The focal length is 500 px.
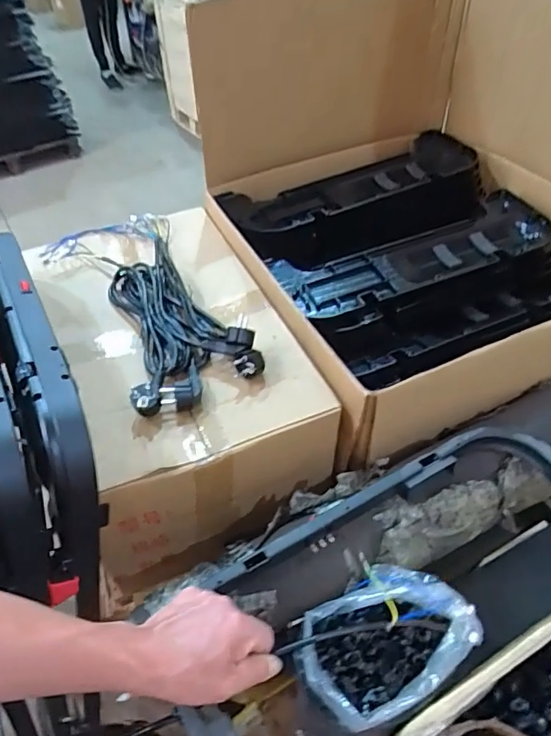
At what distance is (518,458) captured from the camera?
0.619 m

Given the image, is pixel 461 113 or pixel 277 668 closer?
pixel 277 668

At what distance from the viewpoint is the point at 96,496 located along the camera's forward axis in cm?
53.0

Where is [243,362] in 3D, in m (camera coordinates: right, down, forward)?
(-0.041, -0.003, 0.629)

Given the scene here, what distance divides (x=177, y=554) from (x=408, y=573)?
0.306 metres

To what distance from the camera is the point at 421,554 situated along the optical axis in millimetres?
577

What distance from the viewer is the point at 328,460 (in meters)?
0.671

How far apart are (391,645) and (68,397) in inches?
16.79

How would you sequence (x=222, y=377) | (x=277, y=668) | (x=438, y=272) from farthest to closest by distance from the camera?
(x=438, y=272) > (x=222, y=377) > (x=277, y=668)

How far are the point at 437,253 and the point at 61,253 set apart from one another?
0.619 meters

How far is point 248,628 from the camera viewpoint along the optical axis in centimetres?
42.1

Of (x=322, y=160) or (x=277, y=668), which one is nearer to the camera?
(x=277, y=668)

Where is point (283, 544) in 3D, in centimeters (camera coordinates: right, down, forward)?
(0.8, 19.3, 52.3)

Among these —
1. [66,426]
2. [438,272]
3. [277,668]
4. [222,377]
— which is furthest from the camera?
[438,272]

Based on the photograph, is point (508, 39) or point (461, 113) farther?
point (461, 113)

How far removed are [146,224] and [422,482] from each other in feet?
2.096

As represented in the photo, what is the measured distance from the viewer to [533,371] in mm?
711

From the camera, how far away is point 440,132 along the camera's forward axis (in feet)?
3.486

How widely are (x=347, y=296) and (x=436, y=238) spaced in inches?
8.26

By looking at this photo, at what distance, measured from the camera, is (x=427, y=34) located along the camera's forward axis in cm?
93.1

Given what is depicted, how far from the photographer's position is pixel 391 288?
2.595 ft

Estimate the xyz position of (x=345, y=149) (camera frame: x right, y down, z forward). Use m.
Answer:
(0.133, -0.418, 1.065)

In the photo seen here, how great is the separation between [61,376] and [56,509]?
0.145 m
